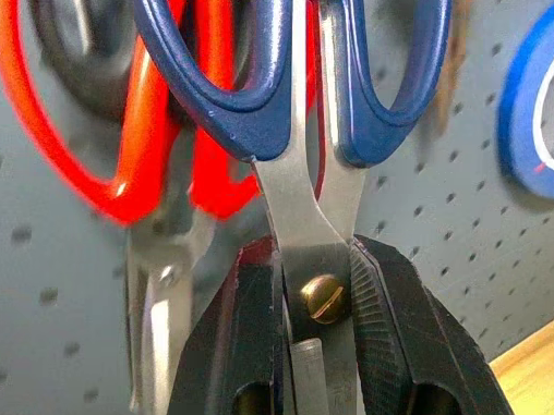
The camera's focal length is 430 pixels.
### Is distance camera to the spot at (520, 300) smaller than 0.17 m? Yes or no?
No.

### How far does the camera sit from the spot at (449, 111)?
Around 20.3 cm.

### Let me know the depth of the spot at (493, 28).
Estimated at 19.9 cm.

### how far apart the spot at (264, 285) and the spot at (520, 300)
I'd say 28.9 cm.

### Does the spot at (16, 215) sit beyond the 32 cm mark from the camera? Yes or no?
No.

